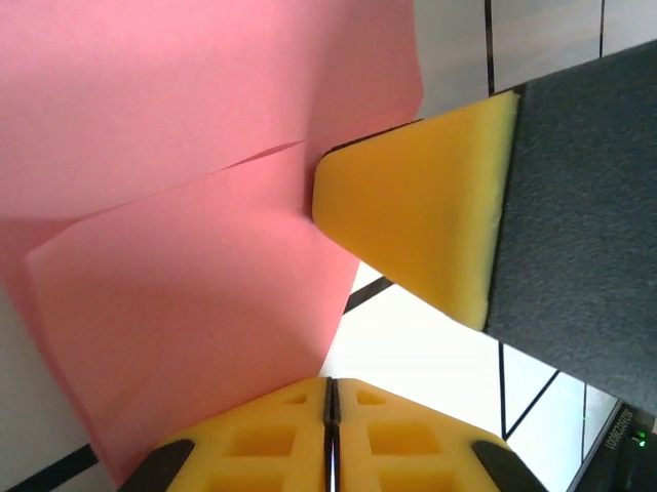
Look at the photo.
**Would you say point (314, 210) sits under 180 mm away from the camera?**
Yes

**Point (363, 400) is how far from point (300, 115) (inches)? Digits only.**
2.3

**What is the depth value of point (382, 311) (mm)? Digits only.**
107

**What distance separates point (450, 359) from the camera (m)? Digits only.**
0.133

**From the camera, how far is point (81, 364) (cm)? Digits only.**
6.1

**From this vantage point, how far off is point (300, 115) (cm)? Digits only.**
8.1

